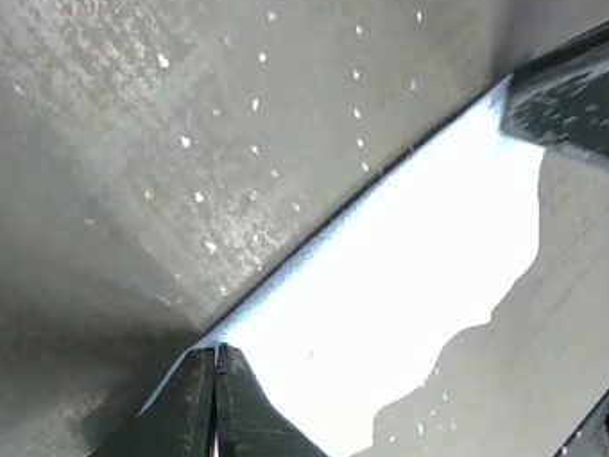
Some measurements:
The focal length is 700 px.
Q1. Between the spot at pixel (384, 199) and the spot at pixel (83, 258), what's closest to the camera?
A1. The spot at pixel (83, 258)

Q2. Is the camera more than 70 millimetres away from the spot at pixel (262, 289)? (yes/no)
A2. Yes

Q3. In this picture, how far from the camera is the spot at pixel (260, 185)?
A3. 142 millimetres

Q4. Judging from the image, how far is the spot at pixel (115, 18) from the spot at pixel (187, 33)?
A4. 14 millimetres

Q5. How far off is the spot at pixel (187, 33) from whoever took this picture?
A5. 118 millimetres

